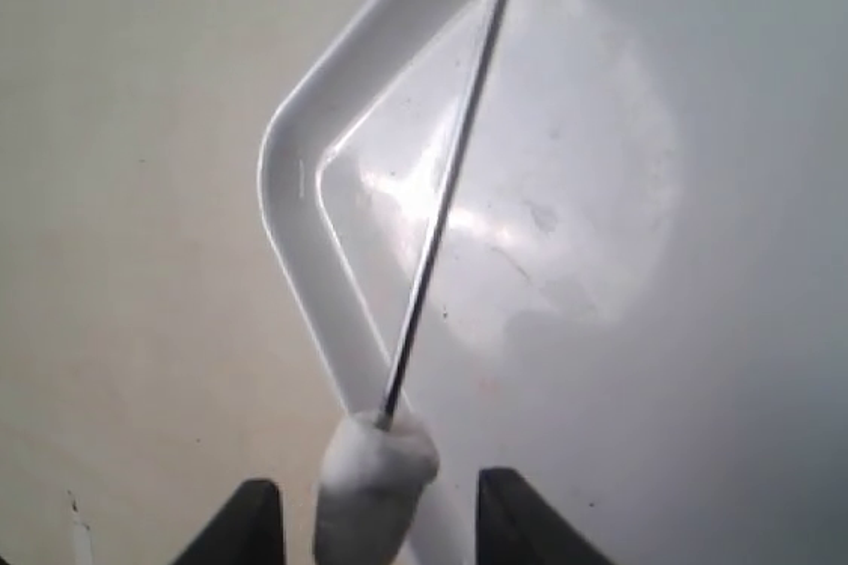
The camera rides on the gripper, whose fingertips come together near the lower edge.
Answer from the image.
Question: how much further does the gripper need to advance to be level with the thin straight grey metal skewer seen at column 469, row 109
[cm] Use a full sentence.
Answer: Measured along the approach axis, the fingertips are short of the thin straight grey metal skewer seen at column 469, row 109 by 9.0 centimetres.

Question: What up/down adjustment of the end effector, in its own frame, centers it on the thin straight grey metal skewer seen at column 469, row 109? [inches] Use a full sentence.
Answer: For the arm to point straight at the thin straight grey metal skewer seen at column 469, row 109, its up/down shift in gripper coordinates is 2.4 inches up.

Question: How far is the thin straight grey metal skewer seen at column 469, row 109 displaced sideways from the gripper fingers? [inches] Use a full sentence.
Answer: Centering the tool tip on the thin straight grey metal skewer seen at column 469, row 109 calls for a sideways translation of 0.9 inches to the right.

